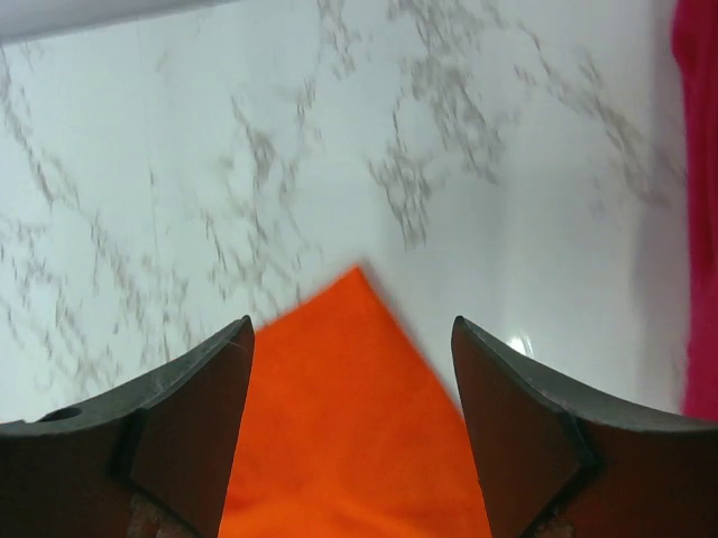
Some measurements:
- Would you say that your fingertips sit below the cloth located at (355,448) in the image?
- No.
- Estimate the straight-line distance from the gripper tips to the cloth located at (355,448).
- 112 mm in a straight line.
